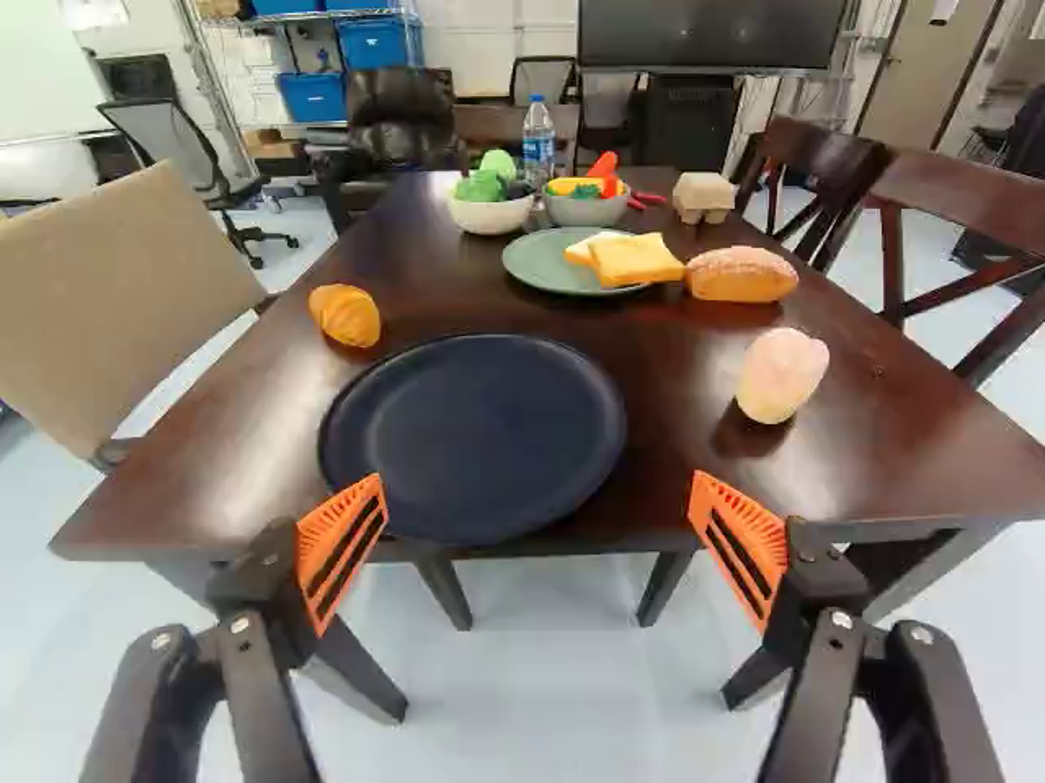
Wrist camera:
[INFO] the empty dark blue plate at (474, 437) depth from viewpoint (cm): 32
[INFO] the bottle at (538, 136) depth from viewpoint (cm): 75
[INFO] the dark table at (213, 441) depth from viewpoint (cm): 33
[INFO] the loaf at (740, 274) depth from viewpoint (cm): 49
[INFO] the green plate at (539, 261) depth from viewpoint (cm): 61
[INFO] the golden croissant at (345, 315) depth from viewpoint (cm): 43
